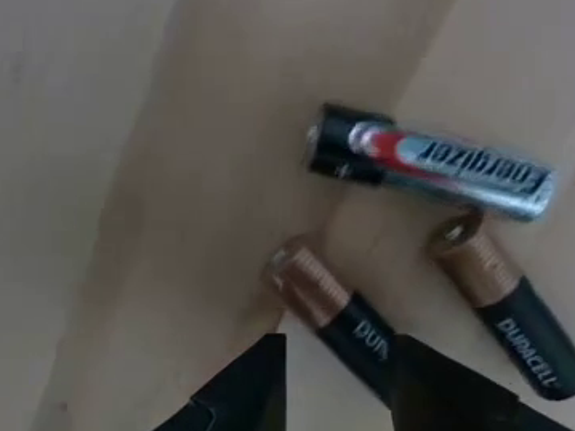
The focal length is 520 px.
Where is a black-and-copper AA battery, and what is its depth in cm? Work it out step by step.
Location: (494, 285)
Endpoints: (487, 324), (533, 292)
Span in the image = √((533 - 487)² + (324 - 292)²) = 56 px
Physical span ≈ 1.2 cm
Depth = focal length × physical span / span in the image = 520 × 1.2 / 56 = 11.1 cm
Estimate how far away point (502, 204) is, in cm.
10.5
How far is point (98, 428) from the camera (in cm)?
12.8
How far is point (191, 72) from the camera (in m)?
0.103
